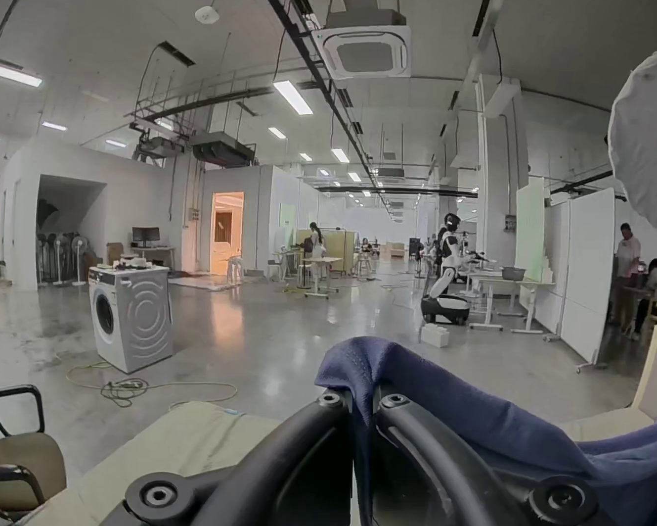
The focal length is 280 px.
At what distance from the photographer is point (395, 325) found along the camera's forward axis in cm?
373.6

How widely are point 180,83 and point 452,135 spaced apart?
7.403 metres

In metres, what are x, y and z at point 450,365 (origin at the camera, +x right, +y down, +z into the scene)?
(1.137, 0.983, 2.386)

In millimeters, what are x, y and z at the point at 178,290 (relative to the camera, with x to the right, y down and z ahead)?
(-3061, 561, 5255)

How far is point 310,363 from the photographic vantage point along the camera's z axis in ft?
8.324

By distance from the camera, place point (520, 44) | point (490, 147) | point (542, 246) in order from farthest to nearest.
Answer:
point (490, 147) > point (520, 44) > point (542, 246)

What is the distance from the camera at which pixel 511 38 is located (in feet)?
10.982

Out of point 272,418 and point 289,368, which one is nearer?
point 272,418

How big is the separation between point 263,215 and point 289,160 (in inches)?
78.59

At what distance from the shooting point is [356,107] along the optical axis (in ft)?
23.022

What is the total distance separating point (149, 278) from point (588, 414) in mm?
3567

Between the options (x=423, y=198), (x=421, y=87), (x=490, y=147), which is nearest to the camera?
(x=490, y=147)

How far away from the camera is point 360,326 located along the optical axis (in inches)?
145.26

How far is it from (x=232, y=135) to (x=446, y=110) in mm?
5715

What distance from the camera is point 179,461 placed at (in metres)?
0.655

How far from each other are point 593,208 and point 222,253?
7.717 metres

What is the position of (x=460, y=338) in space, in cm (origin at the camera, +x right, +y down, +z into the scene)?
(159.8, 93.8, 309.8)

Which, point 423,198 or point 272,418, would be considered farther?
point 423,198

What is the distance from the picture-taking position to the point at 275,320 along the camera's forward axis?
3869 millimetres

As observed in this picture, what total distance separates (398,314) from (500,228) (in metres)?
2.967

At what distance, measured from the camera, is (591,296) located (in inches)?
77.55

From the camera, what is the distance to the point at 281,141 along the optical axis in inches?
301.04
